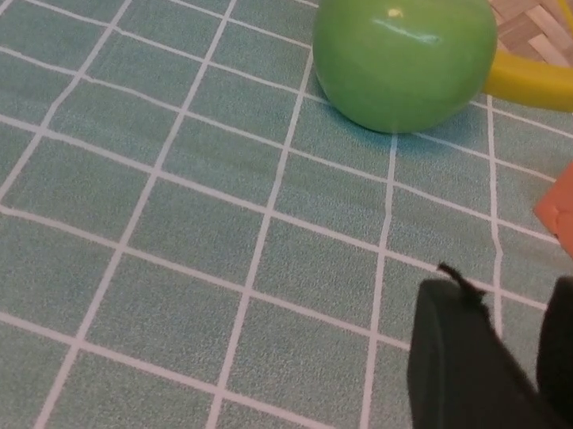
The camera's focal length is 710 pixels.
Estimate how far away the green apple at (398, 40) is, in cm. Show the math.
Physical span ≈ 7.8 cm
Endpoints: (313, 33), (495, 50)
Apparent span = √((495 − 313)² + (50 − 33)²) = 183 px
Distance = focal length × physical span ÷ apparent span = 710 × 7.8 ÷ 183 = 30.3 cm
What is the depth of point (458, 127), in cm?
35.6
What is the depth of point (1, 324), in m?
0.227
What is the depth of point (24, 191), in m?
0.263
